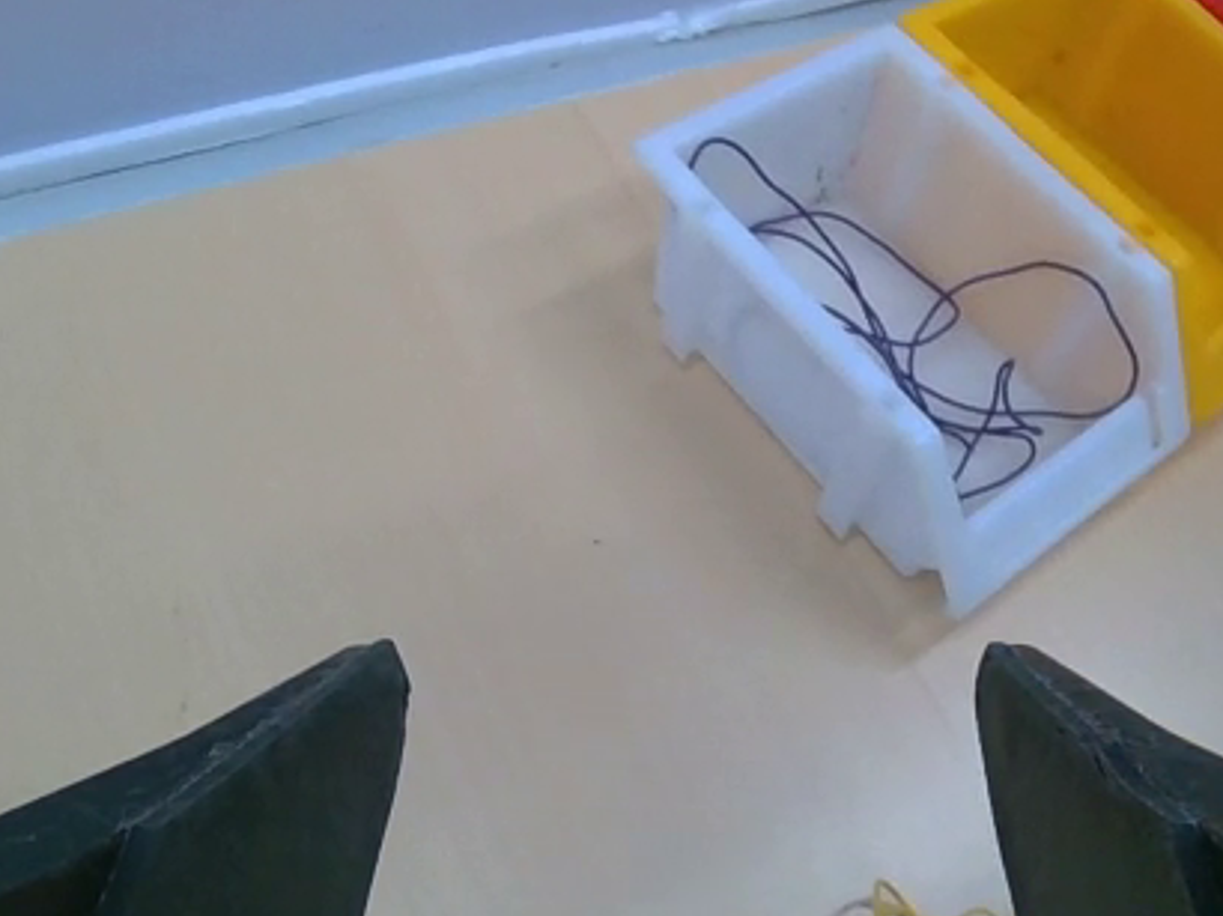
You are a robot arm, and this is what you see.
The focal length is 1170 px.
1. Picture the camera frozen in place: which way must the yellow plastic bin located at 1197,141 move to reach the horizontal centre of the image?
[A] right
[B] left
B
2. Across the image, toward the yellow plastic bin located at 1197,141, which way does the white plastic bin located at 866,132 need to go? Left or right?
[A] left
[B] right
B
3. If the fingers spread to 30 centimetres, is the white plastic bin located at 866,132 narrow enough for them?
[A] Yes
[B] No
A
